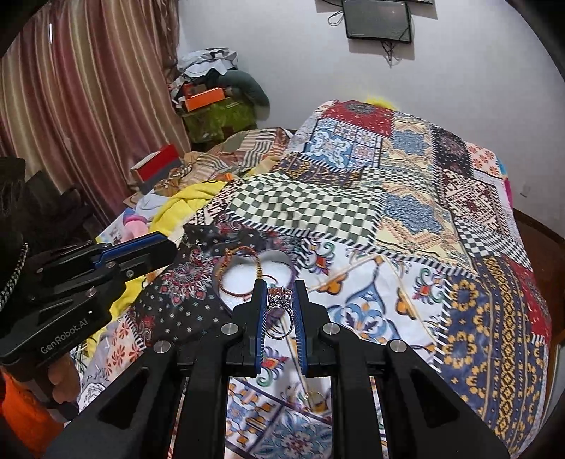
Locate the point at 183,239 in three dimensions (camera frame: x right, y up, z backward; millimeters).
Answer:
(-168, -11, -376)

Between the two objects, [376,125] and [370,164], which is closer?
[370,164]

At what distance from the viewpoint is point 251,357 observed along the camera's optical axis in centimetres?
6.7

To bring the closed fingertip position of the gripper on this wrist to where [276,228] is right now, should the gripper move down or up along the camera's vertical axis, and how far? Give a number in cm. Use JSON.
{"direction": "up", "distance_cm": 4.4}

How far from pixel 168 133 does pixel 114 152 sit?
485 mm

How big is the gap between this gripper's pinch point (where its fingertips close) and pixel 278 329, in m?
0.124

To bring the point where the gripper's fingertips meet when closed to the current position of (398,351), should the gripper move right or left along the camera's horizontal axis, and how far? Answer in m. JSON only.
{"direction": "right", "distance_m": 0.042}

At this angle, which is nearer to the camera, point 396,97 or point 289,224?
point 289,224

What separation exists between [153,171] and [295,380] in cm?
120.1

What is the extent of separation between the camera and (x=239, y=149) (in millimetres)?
1069

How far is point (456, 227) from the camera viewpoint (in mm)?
324

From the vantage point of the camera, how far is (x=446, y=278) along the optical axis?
20.6 cm

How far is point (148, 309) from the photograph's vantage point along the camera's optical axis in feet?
0.857

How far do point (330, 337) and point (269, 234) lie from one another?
25.6 centimetres

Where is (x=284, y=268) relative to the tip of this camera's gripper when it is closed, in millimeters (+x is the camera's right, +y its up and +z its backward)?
(10, -5, -127)

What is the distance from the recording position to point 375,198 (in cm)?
33.5

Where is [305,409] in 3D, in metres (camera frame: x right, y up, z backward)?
(0.030, -0.170, -0.159)

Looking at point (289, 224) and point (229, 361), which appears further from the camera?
point (289, 224)

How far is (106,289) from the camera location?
82 millimetres

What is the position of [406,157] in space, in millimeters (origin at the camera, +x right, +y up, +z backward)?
(367, 213, -505)

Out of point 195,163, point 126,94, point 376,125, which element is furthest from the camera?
point 126,94

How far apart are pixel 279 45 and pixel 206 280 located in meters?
1.627

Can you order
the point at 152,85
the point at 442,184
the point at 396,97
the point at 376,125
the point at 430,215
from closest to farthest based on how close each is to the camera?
1. the point at 430,215
2. the point at 442,184
3. the point at 376,125
4. the point at 396,97
5. the point at 152,85

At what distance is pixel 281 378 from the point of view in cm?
18.8

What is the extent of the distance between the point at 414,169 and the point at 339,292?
0.446 meters

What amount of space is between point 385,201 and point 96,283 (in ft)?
1.265

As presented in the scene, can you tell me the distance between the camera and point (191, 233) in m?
0.367
